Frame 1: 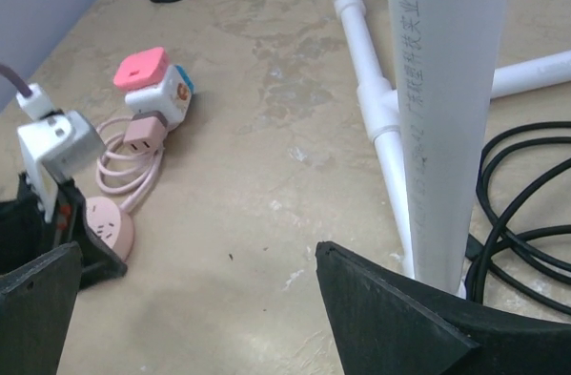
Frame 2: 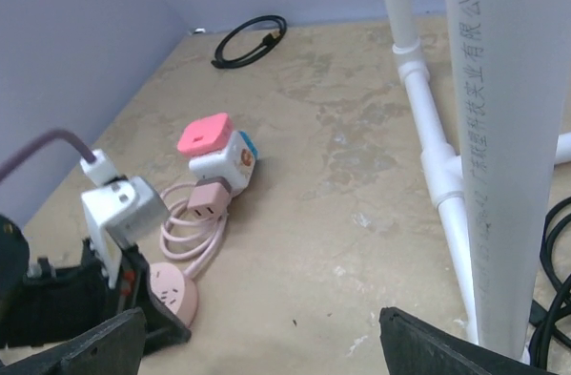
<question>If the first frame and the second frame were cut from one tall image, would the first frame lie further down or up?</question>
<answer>down</answer>
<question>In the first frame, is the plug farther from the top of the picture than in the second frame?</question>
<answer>no</answer>
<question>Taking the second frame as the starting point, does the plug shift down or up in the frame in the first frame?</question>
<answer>up</answer>
